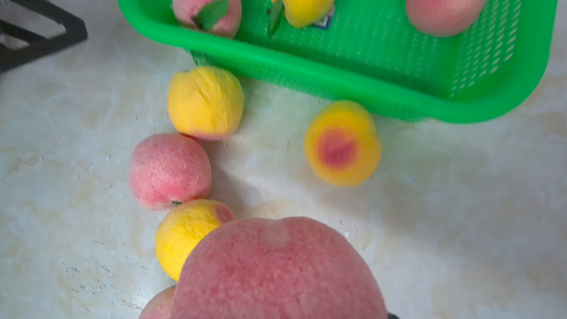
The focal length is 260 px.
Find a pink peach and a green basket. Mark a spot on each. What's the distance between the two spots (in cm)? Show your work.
Pink peach: pixel (169, 167), depth ≈ 24.1 cm
Green basket: pixel (464, 77), depth ≈ 27.5 cm
Difference across the image ≈ 30.8 cm
Depth difference = 27.5 − 24.1 = 3.4 cm
Total distance = √(difference across the image² + depth difference²) = √(30.8² + 3.4²) = 31.0 cm
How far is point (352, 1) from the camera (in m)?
0.332
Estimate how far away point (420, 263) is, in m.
0.274
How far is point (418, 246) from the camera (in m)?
0.276
